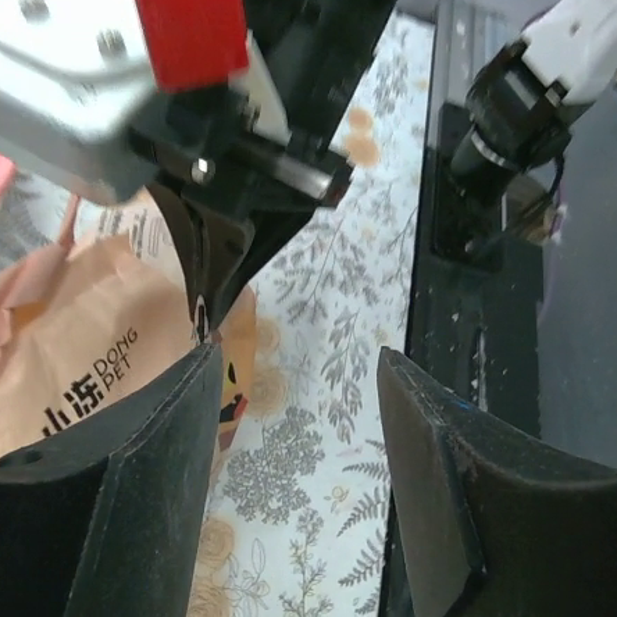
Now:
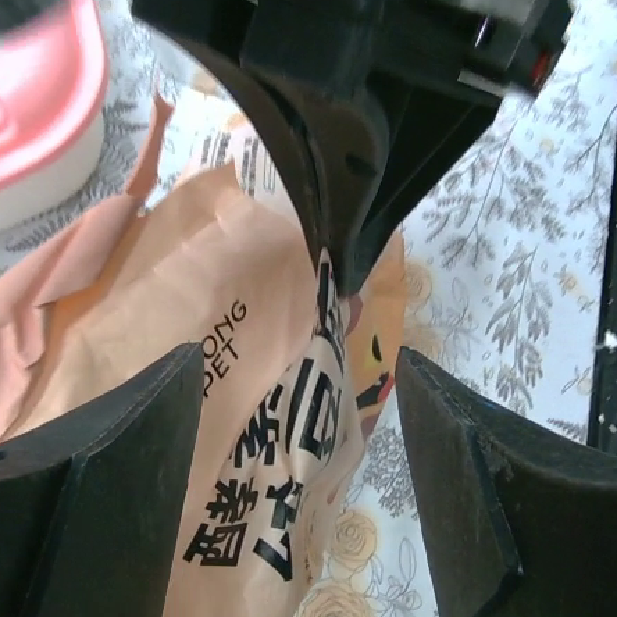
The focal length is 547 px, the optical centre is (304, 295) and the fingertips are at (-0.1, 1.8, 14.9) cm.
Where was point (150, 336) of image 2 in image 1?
[74, 343]
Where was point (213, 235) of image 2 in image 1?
[114, 281]
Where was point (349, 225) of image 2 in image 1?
[220, 282]
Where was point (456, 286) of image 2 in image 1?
[298, 338]
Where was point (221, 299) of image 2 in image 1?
[120, 325]
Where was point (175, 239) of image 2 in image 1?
[89, 281]
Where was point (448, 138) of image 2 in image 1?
[284, 227]
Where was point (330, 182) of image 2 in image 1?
[211, 255]
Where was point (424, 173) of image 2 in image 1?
[268, 249]
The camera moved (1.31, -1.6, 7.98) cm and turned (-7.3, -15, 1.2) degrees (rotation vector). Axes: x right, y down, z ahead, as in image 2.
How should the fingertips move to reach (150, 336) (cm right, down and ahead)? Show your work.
Match in image 1: (74, 343)
Lens distortion: small
Corrected for the turn = (74, 343) rotated by (7.3, 15, -1.2) degrees = (230, 275)
Shift in x = 230 - 150 = 80 px
Pixels from centre = 230 - 304 = -74 px
Depth = (focal length × move right - pixels from centre × move ahead) / shift = (547 × 1.31 - (-74) × 7.98) / 80 = (716.57 - (-590.52)) / 80 = 1307.09 / 80 = 16.3 cm
Right of the camera = (x - centre x) × depth / focal length = (150 - 304) × 16.3 / 547 = -4.6 cm
Down from the camera = (y - centre y) × depth / focal length = (336 - 295) × 16.3 / 547 = 1.2 cm
Offset = (right, down, depth) - fingertips = (-4.6, 1.2, 16.3) - (-0.1, 1.8, 14.9) = (-4.5, -0.6, 1.4) cm
Between the fingers? maybe
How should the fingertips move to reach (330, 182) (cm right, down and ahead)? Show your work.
Match in image 1: (211, 255)
Lens distortion: small
Corrected for the turn = (211, 255) rotated by (7.3, 15, -1.2) degrees = (353, 185)
Shift in x = 353 - 330 = 23 px
Pixels from centre = 353 - 304 = 49 px
Depth = (focal length × move right - pixels from centre × move ahead) / shift = (547 × 1.31 - 49 × 7.98) / 23 = (716.57 - 391.02) / 23 = 325.55 / 23 = 14.2 cm
Right of the camera = (x - centre x) × depth / focal length = (330 - 304) × 14.2 / 547 = 0.7 cm
Down from the camera = (y - centre y) × depth / focal length = (182 - 295) × 14.2 / 547 = -2.9 cm
Offset = (right, down, depth) - fingertips = (0.7, -2.9, 14.2) - (-0.1, 1.8, 14.9) = (0.8, -4.7, -0.7) cm
Between the fingers? no
